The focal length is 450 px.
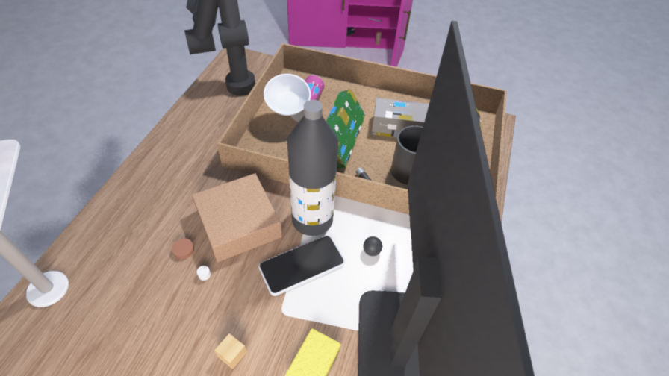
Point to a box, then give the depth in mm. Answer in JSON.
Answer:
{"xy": [346, 124], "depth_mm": 1036}

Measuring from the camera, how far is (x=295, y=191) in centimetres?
82.7

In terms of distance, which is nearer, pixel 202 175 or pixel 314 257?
pixel 314 257

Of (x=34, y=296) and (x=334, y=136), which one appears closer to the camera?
(x=334, y=136)

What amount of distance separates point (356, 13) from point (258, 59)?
5.072 feet

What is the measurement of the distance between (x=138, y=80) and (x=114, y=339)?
1960 millimetres

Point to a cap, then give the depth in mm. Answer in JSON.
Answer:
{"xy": [183, 248], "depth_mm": 879}

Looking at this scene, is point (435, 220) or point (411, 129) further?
point (411, 129)

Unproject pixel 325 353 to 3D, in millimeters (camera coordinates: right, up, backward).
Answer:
(-16, -276, -745)

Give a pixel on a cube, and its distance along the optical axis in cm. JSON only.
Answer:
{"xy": [231, 351], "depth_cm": 73.6}

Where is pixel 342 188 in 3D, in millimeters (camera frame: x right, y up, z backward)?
(17, -1, -963)

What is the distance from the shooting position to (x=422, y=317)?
1.946 feet

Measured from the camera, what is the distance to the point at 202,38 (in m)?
1.088

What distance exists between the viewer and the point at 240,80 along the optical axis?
1163 millimetres

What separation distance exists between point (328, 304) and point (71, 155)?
5.757 feet

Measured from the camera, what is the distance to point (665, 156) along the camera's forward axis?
221.2cm

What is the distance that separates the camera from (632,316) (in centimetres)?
167.6

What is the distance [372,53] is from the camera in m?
2.650

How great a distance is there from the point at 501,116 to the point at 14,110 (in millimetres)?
2308

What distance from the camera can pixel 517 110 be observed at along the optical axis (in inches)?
93.70
